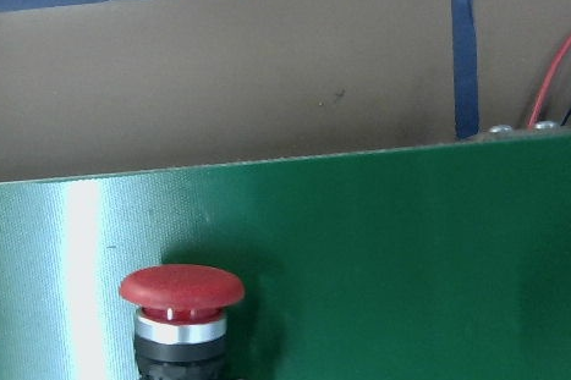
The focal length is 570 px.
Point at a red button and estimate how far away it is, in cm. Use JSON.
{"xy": [175, 286], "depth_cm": 18.0}
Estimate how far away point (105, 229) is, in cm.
20.3
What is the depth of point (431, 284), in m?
0.190
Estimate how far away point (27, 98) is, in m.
0.277
